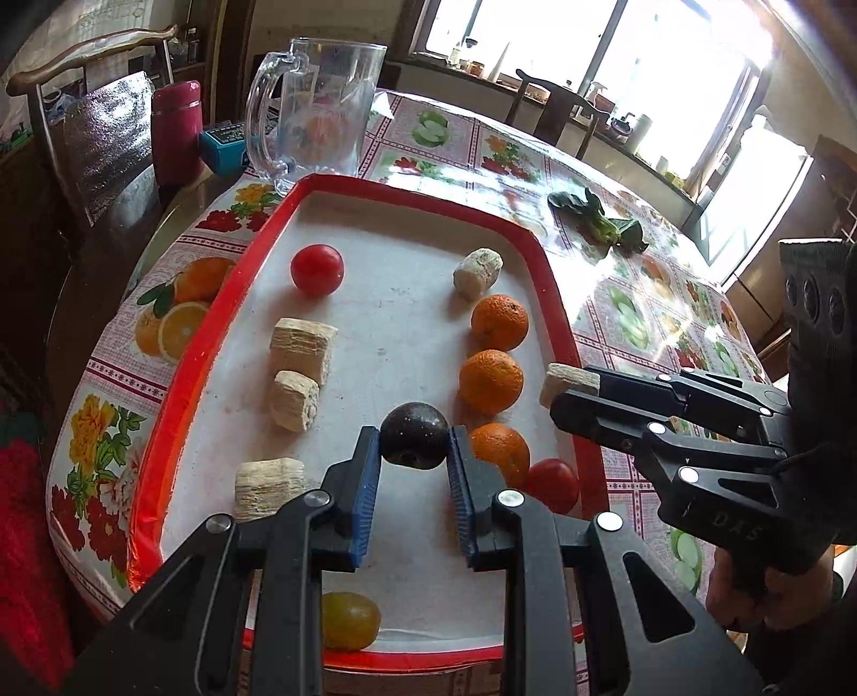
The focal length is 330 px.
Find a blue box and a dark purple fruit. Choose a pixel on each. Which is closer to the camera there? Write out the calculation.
Blue box: at (225, 145), depth ~ 24.5 cm
Dark purple fruit: at (413, 435), depth ~ 11.5 cm
Comparison: 11.5 < 24.5
Closer to the camera: dark purple fruit
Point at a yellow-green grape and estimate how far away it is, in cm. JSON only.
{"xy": [348, 619], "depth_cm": 8.7}
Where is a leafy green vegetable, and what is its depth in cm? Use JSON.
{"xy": [600, 220], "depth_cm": 36.5}
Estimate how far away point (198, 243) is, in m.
0.203
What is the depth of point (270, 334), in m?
0.173
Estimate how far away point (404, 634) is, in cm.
10.2
